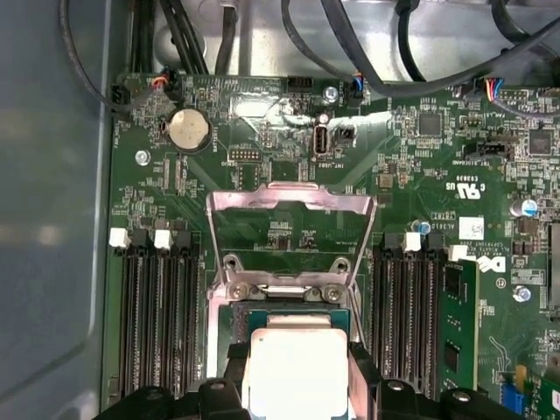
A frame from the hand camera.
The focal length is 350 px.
distance camera to the green motherboard located at column 402, row 184: 177 millimeters
point column 44, row 346 depth estimate: 132 millimeters
point column 240, row 248 depth estimate: 175 millimeters
depth to point column 289, row 30: 127 millimeters
